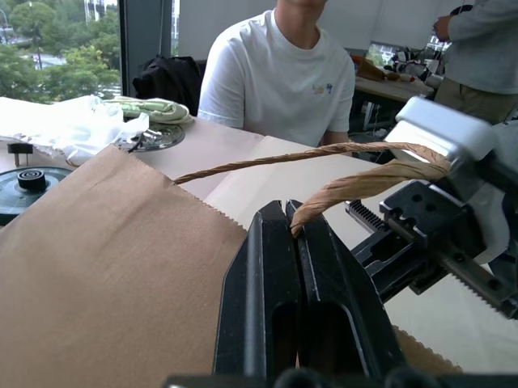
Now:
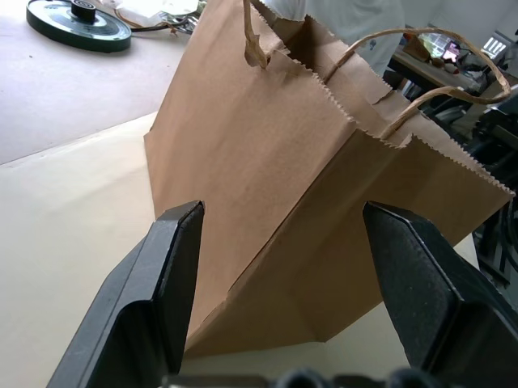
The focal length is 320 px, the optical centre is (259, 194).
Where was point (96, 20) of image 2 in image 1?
[48, 184]
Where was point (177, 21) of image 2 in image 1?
[134, 141]
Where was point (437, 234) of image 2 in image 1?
on the gripper
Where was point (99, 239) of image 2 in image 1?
out of view
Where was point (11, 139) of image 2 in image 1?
out of view
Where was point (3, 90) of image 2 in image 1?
out of view
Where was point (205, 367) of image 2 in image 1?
out of view
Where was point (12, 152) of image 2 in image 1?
out of view
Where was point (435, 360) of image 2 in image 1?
on the gripper
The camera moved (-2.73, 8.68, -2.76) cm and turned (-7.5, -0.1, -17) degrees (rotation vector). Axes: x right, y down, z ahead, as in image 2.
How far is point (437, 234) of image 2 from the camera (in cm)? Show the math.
In image 1: it moves with the camera, so can't triangulate
Estimated depth ≈ 7.5 cm
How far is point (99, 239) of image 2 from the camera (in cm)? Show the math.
In image 1: out of view, so can't triangulate
Estimated depth ≈ 19.9 cm
